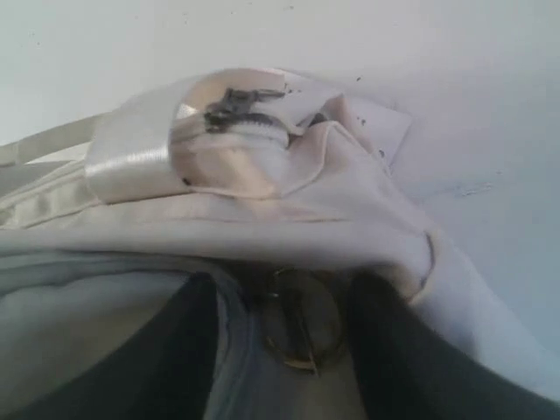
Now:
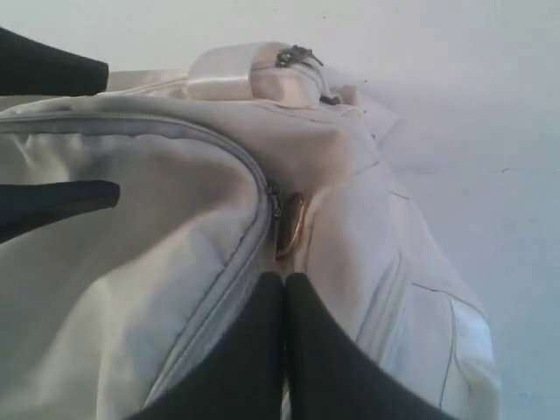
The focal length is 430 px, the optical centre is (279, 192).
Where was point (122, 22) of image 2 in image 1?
[68, 65]
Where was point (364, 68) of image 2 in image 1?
[351, 64]
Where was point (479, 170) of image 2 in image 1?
[547, 184]
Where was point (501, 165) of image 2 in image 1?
out of view
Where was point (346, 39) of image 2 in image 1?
[321, 30]
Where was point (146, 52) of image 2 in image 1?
[95, 96]
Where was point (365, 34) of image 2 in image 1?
[345, 17]
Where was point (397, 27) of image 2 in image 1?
out of view
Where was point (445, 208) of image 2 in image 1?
[505, 250]
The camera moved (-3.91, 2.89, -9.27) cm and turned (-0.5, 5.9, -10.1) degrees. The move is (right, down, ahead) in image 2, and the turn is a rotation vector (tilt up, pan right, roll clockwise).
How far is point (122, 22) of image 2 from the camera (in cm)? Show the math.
Match in image 1: (68, 65)
Lens distortion: small
Without the rotation = (68, 65) rotated by (0.5, -5.9, 10.1) degrees = (38, 13)
Parallax in x = 38 - 122 = -84 px
Pixels from centre = 38 - 279 = -241 px
Depth = (focal length × move right - pixels from centre × move ahead) / parallax = (430 × (-3.91) - (-241) × (-9.27)) / (-84) = (-1681.3 - 2234.07) / (-84) = -3915.37 / (-84) = 46.6 cm
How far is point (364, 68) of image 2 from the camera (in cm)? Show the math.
Match in image 1: (351, 64)
Lens distortion: small
Without the rotation = (351, 64) rotated by (0.5, -5.9, 10.1) degrees = (328, 72)
Parallax in x = 328 - 364 = -36 px
Pixels from centre = 328 - 279 = 49 px
Depth = (focal length × move right - pixels from centre × move ahead) / parallax = (430 × (-3.91) - 49 × (-9.27)) / (-36) = (-1681.3 - (-454.23)) / (-36) = -1227.07 / (-36) = 34.1 cm
